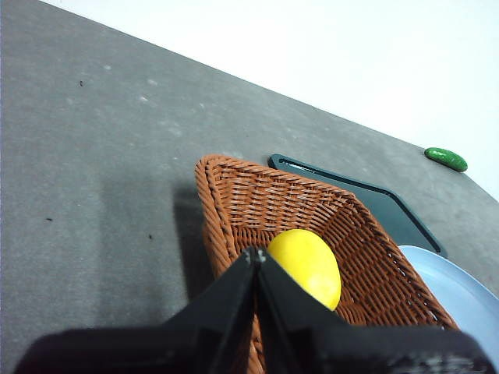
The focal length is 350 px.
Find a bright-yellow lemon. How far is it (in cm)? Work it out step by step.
Location: (308, 266)
Endpoints: (282, 233), (341, 294)
Size in pixels = √((341 - 282)² + (294 - 233)²) = 85 px
Physical size ≈ 6.3 cm
Depth = focal length × physical size / size in pixels = 350 × 6.3 / 85 = 25.9 cm
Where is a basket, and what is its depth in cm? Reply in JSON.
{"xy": [257, 195], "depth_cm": 34.1}
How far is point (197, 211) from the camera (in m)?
0.34
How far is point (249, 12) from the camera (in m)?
0.71
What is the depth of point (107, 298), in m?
0.23
